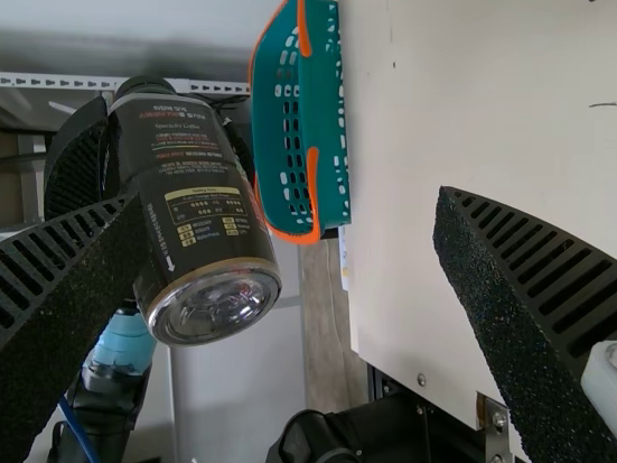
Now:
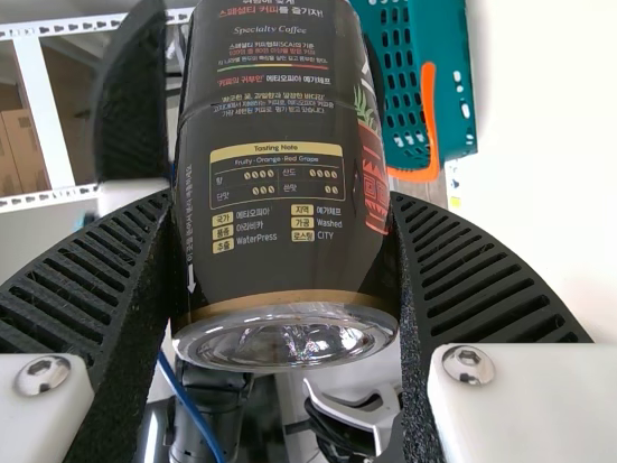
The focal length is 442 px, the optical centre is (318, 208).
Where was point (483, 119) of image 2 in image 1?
[355, 196]
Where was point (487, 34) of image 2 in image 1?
[358, 130]
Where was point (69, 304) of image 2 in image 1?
on the gripper
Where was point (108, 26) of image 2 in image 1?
[27, 83]
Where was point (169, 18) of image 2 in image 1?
[92, 84]
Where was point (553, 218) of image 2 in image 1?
[401, 273]
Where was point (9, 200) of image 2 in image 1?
out of view
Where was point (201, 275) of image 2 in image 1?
moved
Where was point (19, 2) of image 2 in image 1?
out of view
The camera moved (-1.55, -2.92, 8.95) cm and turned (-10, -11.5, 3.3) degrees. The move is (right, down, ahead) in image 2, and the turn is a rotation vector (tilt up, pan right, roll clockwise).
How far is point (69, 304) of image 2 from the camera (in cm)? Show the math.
In image 1: it moves with the camera, so can't triangulate
Depth ≈ 8.1 cm
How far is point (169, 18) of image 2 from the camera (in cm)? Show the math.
In image 1: (92, 84)
Lens distortion: small
Without the rotation = (92, 84) rotated by (10, 11.5, -3.3) degrees = (176, 20)
Parallax in x = 176 - 169 = 7 px, too small to triangulate
Depth ≈ 101.9 cm
